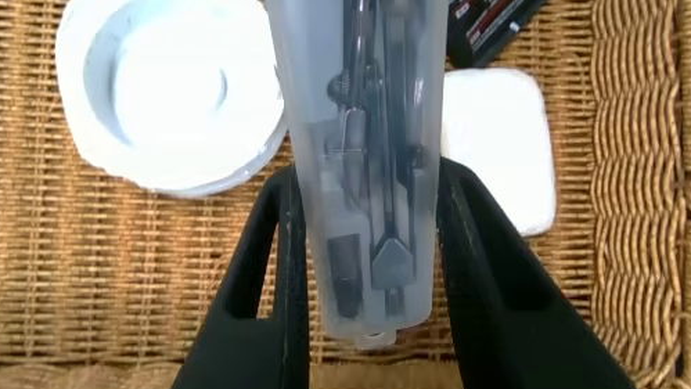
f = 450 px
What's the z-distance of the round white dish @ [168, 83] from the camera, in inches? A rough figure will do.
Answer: That's 8 in.
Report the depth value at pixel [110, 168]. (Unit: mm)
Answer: Around 188 mm.
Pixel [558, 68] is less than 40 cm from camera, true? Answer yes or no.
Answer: yes
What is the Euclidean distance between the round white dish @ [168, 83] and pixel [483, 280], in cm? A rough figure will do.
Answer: Just about 17 cm.
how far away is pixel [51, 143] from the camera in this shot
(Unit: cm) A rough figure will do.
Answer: About 22 cm.
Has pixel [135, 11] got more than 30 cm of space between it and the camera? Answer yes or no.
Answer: no
